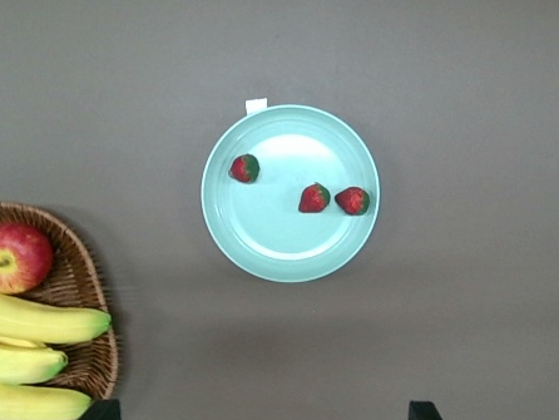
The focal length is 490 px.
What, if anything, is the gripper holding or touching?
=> The gripper is not holding or touching any object.
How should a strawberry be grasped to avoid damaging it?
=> Gently, with light pressure.
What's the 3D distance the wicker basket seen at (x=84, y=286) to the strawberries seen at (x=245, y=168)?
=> About 23.1cm.
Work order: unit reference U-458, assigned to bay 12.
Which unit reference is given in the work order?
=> The unit reference is U-458.
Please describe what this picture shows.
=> The picture shows strawberries on a light turquoise plate on a grey surface, with a wicker basket containing an apple and bananas at the left.
